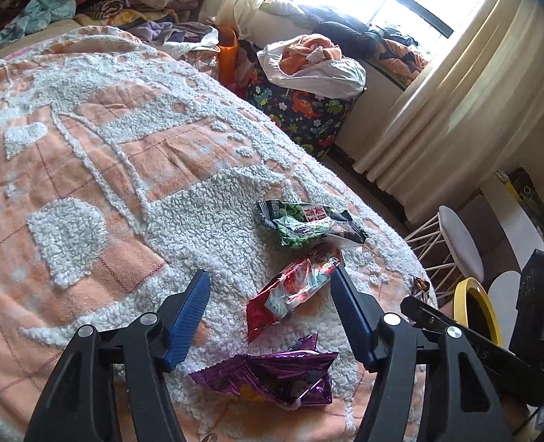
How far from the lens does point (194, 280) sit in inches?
3.91

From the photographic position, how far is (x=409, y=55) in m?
0.86

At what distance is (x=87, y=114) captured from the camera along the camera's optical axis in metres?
0.14

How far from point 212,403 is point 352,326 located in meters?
0.08

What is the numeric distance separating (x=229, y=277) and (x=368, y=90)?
4.333 ft

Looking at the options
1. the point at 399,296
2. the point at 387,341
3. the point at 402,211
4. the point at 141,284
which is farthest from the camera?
the point at 402,211

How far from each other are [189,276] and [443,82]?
127.8cm

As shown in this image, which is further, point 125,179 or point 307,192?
point 307,192

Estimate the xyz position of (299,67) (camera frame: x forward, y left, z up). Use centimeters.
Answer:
(80.2, -11.7, 63.7)

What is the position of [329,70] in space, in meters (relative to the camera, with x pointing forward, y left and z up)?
(0.762, -0.235, 0.604)

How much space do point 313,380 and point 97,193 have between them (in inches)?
6.25

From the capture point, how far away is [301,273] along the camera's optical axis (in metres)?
0.13

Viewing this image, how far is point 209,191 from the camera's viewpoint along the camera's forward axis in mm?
157

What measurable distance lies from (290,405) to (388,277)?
165mm

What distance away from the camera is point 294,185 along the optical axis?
20.3 centimetres

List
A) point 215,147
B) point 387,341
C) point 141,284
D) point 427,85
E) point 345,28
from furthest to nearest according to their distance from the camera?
1. point 345,28
2. point 427,85
3. point 215,147
4. point 141,284
5. point 387,341

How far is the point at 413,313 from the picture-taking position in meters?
0.16

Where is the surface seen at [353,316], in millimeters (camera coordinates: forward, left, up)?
(82, -33, -38)

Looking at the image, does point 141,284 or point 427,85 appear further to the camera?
point 427,85

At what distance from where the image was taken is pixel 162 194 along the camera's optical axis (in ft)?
0.45

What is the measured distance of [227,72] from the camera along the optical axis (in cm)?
116.4

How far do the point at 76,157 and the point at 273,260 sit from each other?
0.529 ft

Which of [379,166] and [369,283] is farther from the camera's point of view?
[379,166]
